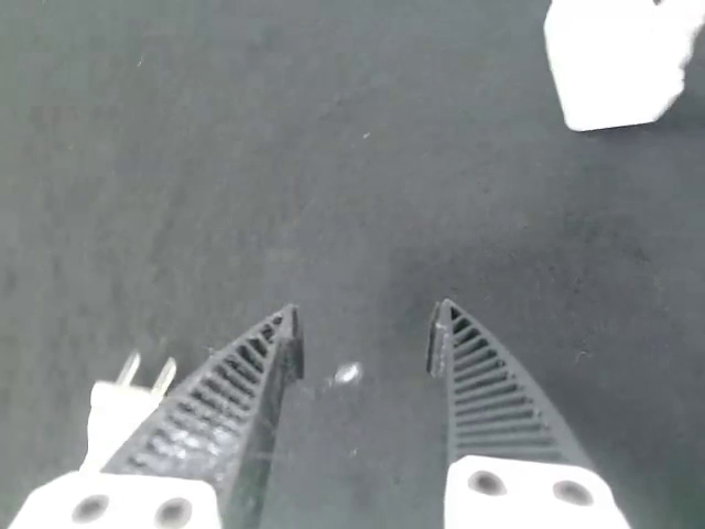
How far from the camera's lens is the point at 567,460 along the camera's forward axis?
0.084 m

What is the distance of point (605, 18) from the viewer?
161 millimetres

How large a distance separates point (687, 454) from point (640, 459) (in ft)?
0.045

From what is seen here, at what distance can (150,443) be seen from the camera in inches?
3.38

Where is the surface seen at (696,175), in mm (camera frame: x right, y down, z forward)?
(118, -27, 168)

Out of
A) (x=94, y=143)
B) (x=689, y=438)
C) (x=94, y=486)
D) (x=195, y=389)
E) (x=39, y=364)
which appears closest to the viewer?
(x=94, y=486)

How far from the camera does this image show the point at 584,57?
17.1 cm

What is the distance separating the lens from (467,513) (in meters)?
0.072

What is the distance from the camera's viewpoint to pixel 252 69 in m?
0.208

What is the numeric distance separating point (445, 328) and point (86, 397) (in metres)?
0.135

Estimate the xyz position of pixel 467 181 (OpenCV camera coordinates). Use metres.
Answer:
(0.044, -0.027, 0.180)

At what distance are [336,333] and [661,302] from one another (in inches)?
4.11

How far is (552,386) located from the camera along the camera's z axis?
15.6 cm

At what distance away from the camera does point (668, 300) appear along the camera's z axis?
159 millimetres

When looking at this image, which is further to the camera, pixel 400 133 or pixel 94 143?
pixel 94 143

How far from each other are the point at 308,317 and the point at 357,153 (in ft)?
0.213

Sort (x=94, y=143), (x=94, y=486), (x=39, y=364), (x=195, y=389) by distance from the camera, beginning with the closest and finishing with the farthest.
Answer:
(x=94, y=486) < (x=195, y=389) < (x=39, y=364) < (x=94, y=143)

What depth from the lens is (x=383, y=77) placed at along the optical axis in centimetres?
19.8

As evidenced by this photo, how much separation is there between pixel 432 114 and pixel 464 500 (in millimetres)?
148

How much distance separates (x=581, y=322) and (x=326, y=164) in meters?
0.104

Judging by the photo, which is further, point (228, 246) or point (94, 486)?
point (228, 246)

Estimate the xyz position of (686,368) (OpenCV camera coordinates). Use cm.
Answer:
(10.3, 3.4, 15.2)

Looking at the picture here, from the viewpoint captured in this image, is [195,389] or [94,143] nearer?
[195,389]
